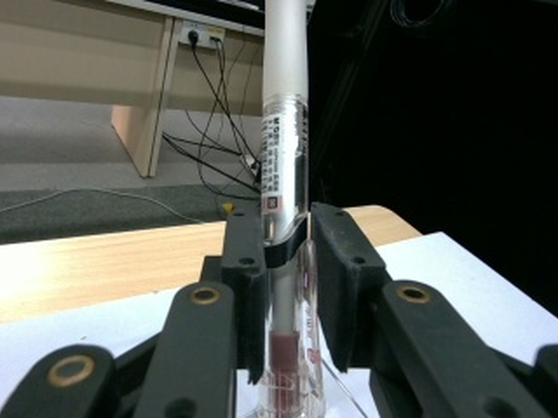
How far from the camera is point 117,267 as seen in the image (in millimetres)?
315

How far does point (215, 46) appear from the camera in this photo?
1442mm

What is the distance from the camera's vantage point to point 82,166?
63.53 inches

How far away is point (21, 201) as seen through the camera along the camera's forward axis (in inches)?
51.56

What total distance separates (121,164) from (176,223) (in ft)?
1.573

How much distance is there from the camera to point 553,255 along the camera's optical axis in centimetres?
80.5

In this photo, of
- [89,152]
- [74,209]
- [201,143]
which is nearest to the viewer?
[74,209]

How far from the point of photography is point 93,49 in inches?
49.18

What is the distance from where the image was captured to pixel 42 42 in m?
1.153

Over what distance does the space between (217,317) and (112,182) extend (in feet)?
5.532

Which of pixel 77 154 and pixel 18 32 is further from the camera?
pixel 77 154

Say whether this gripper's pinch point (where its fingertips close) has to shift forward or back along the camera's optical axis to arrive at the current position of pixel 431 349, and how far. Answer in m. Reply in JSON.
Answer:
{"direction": "back", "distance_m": 0.056}

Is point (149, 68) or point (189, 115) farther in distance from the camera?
point (189, 115)

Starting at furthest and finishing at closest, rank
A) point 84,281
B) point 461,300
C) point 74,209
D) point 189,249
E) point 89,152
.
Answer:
point 89,152, point 74,209, point 461,300, point 189,249, point 84,281

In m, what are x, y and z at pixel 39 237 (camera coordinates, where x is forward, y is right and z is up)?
(1.200, -0.795, -0.095)

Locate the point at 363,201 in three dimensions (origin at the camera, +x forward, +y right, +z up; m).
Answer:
(1.257, 0.274, 0.026)

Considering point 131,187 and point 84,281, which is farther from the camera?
point 131,187

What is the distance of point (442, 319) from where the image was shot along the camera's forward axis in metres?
0.066

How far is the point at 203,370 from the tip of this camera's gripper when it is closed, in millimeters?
65

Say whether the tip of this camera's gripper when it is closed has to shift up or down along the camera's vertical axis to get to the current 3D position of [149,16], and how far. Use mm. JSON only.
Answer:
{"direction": "up", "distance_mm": 675}

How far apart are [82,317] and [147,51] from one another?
4.376 ft

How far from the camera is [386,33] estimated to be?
1.141 m

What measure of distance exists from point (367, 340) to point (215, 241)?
31.8cm

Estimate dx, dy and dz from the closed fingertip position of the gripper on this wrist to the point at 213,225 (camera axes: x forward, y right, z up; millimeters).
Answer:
(295, -74, -10)

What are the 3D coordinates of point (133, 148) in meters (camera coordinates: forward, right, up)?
(1.768, -0.697, 0.288)

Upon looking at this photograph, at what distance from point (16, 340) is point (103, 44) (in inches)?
51.34

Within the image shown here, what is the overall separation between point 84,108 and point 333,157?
5.099 ft
